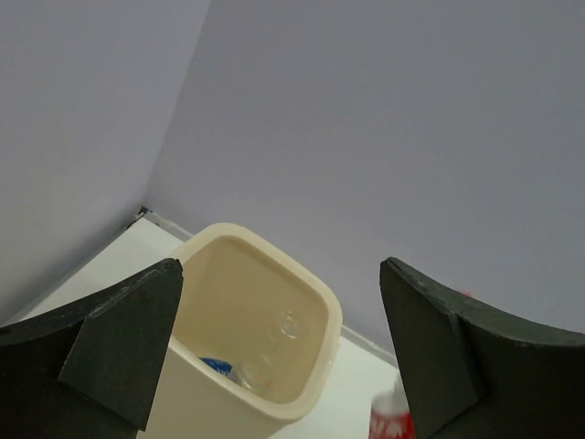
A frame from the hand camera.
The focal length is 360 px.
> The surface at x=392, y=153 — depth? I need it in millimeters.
The depth is 600 millimeters.
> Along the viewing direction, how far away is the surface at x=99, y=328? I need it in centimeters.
Somewhere near 9 centimeters.
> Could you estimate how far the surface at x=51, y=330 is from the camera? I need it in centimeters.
About 8 centimeters from the camera.
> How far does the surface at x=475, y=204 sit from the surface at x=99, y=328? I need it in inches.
Estimated: 25 inches.
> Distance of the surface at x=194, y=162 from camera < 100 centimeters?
Yes
